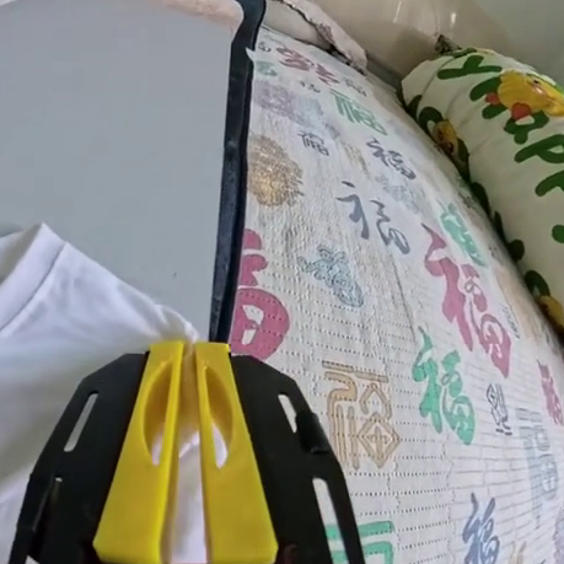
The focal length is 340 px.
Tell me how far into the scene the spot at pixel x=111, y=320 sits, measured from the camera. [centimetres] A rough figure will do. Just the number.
22
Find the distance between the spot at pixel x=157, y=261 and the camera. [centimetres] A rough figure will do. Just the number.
27
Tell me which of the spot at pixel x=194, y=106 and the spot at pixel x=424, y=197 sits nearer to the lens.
spot at pixel x=194, y=106
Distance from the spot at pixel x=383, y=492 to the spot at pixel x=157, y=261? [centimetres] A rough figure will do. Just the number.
29
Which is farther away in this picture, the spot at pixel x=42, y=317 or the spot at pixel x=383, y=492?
spot at pixel x=383, y=492
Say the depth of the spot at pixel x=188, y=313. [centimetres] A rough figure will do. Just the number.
26
